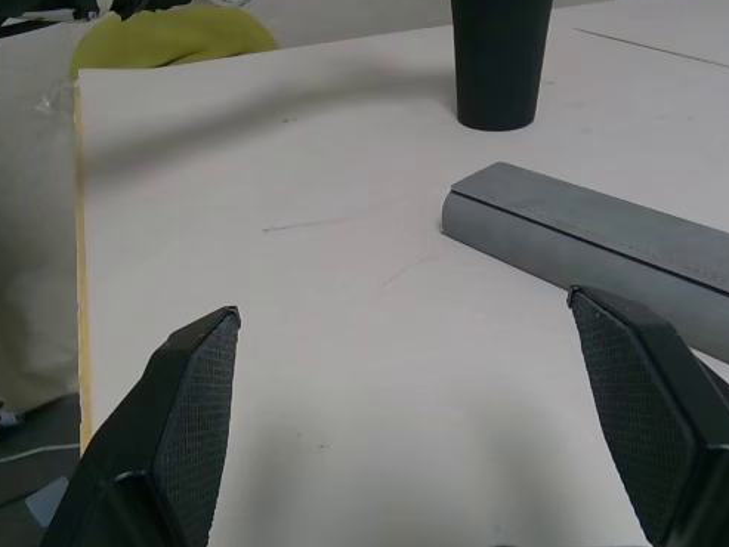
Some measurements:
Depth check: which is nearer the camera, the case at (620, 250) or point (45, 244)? the case at (620, 250)
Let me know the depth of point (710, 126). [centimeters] about 44 centimeters
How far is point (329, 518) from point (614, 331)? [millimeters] about 108 millimeters
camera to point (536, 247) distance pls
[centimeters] about 28 centimeters
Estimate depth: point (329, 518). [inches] about 7 inches
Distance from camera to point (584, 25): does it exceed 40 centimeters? yes
